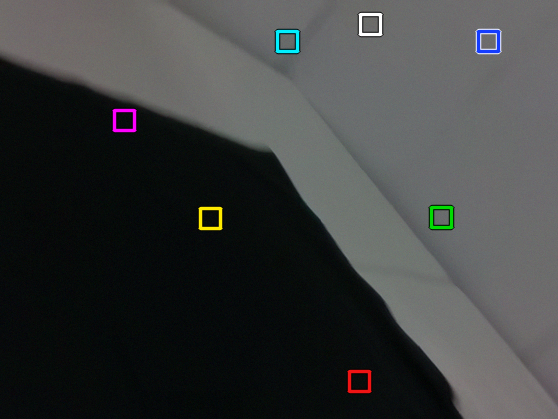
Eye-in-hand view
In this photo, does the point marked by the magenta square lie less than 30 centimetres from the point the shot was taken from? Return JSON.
{"result": false}
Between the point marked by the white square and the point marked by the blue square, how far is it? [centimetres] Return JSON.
{"result_cm": 25.6}
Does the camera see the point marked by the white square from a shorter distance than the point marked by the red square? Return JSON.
{"result": false}
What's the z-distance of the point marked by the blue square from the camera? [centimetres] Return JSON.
{"result_cm": 98.1}
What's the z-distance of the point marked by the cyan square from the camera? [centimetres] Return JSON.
{"result_cm": 119.2}
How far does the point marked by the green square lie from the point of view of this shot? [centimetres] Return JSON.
{"result_cm": 100.7}
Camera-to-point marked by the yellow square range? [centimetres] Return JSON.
{"result_cm": 49.6}
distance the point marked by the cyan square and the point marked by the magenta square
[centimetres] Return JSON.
{"result_cm": 74.9}
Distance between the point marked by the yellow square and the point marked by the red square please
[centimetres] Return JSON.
{"result_cm": 19.7}
